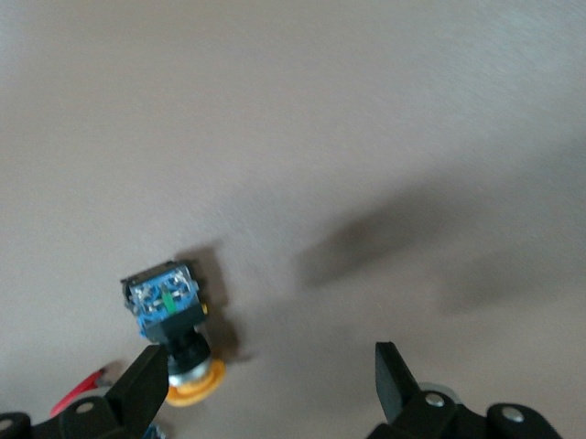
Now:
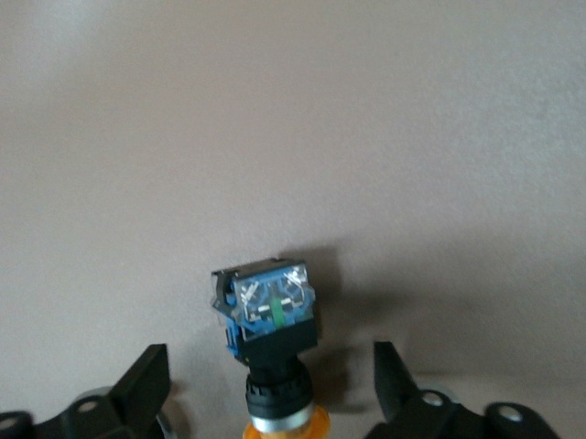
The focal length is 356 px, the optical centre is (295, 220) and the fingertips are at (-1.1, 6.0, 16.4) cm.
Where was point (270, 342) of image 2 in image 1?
[167, 325]
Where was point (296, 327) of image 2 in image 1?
[185, 311]
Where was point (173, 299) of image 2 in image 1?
[104, 299]
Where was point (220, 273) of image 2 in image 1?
[125, 281]
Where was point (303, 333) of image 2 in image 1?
[192, 313]
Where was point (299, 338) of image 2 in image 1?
[190, 318]
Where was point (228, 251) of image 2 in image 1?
[137, 258]
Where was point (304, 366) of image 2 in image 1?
[200, 334]
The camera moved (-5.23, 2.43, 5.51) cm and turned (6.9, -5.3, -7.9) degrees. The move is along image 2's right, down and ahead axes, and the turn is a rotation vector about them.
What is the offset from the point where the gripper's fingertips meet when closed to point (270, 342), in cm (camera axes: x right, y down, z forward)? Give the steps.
Same point in image 1: (167, 325)
Lens distortion: small
With the camera's turn undone = (167, 325) rotated by (-6.9, 5.3, 7.9) degrees = (183, 352)
Disparity in x = 183 − 270 = -87 px
Pixels from centre = 183 − 295 = -112 px
Depth = (focal length × move right − pixels from centre × move ahead) / disparity = (356 × (-5.23) − (-112) × 5.51) / (-87) = (-1861.88 − (-617.12)) / (-87) = -1244.76 / (-87) = 14.3 cm
Right of the camera = (x − centre x) × depth / focal length = (270 − 295) × 14.3 / 356 = -1.0 cm
Down from the camera = (y − centre y) × depth / focal length = (342 − 220) × 14.3 / 356 = 4.9 cm
Offset = (right, down, depth) − fingertips = (-1.0, 4.9, 14.3) − (-1.1, 6.0, 16.4) = (0.1, -1.1, -2.1) cm
Between the fingers? maybe
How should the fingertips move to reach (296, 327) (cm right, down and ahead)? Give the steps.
Same point in image 1: (185, 311)
Lens distortion: small
With the camera's turn undone = (185, 311) rotated by (-6.9, 5.3, 7.9) degrees = (202, 341)
Disparity in x = 202 − 296 = -94 px
Pixels from centre = 202 − 295 = -93 px
Depth = (focal length × move right − pixels from centre × move ahead) / disparity = (356 × (-5.23) − (-93) × 5.51) / (-94) = (-1861.88 − (-512.43)) / (-94) = -1349.45 / (-94) = 14.4 cm
Right of the camera = (x − centre x) × depth / focal length = (296 − 295) × 14.4 / 356 = 0.0 cm
Down from the camera = (y − centre y) × depth / focal length = (327 − 220) × 14.4 / 356 = 4.3 cm
Offset = (right, down, depth) − fingertips = (0.0, 4.3, 14.4) − (-1.1, 6.0, 16.4) = (1.1, -1.7, -2.0) cm
Between the fingers? no
